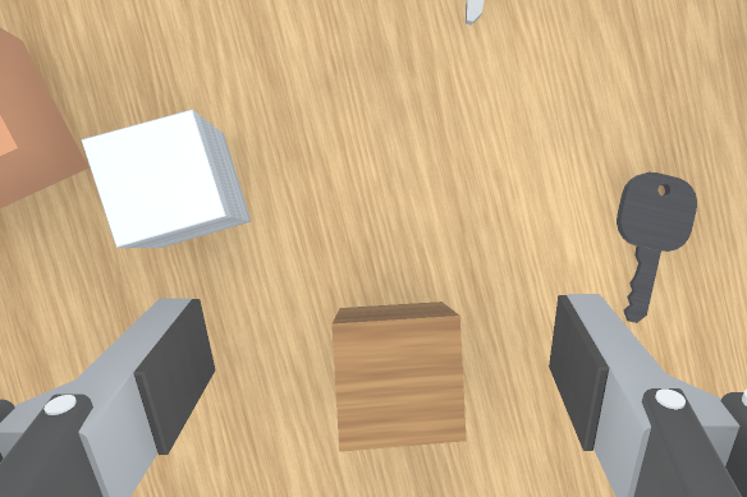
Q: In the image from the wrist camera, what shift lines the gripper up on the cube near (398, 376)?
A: right 0.5 centimeters / down 0.5 centimeters
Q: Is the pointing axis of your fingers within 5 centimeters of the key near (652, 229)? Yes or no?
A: no
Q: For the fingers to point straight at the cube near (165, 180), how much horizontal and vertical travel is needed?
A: left 5.1 centimeters / up 3.8 centimeters
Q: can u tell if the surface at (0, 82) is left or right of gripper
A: left
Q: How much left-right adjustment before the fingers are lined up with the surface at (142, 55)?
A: left 7.0 centimeters
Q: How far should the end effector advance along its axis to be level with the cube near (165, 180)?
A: approx. 0.8 centimeters
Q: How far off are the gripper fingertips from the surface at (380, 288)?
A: approx. 2.5 centimeters
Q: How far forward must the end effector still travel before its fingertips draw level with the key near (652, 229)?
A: approx. 3.5 centimeters
